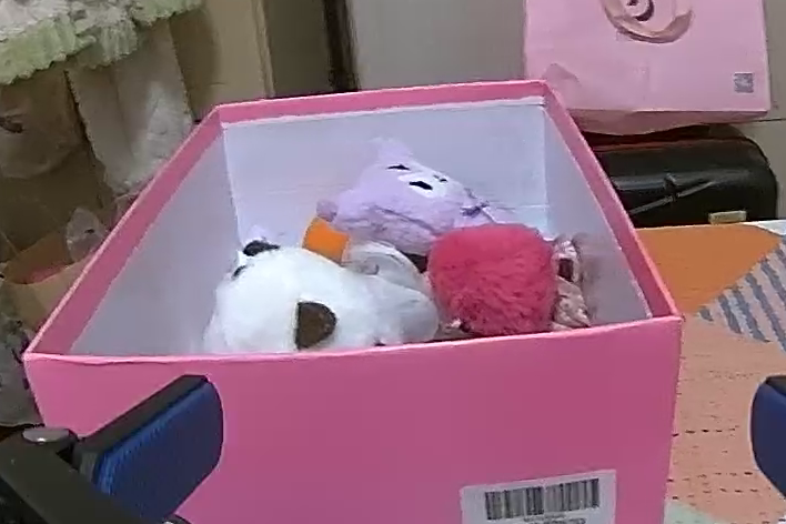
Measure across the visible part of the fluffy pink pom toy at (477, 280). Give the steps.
Real size ≈ 5.7 cm
Edges: (430, 283), (556, 277)
Apparent size = sqrt((556 - 430)^2 + (283 - 277)^2) = 126 px
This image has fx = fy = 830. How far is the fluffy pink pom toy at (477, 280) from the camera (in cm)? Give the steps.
Distance from the camera = focal length * real size / apparent size = 830 * 5.7 / 126 = 37.5 cm
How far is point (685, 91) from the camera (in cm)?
103.2
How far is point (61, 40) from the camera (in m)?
0.924
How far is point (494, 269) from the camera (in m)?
0.370
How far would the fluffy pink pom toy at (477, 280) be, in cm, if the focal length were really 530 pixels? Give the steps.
Distance from the camera = focal length * real size / apparent size = 530 * 5.7 / 126 = 24.0 cm
